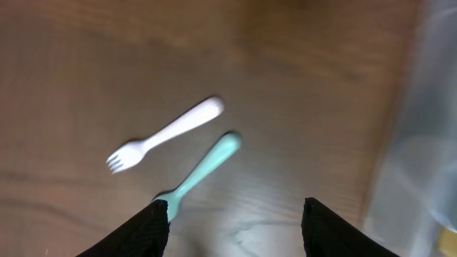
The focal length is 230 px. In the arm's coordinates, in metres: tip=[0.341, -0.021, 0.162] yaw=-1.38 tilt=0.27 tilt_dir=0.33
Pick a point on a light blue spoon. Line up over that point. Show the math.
Light blue spoon: pixel (227, 145)
Spot straight below the gripper: (235, 130)
Gap right in the picture ≈ -0.010 m
Gap up in the picture ≈ -0.018 m
Picture right, in the arm's axes = (cos(yaw), sin(yaw)) = (cos(-1.38), sin(-1.38)) = (0.190, -0.982)
Picture up, in the arm's axes = (-sin(yaw), cos(yaw)) = (0.982, 0.190)
Move = gap right × picture right + gap up × picture up = -0.010 × (0.190, -0.982) + (-0.018) × (0.982, 0.190) = (-0.020, 0.006) m
Goal = tip + move = (0.341, -0.021) + (-0.020, 0.006) = (0.321, -0.015) m
Length of the move = √((-0.020)² + 0.006²) = 0.021 m
Lined up before the move (within 0.02 m)? 0.021 ≥ 0.02, so no
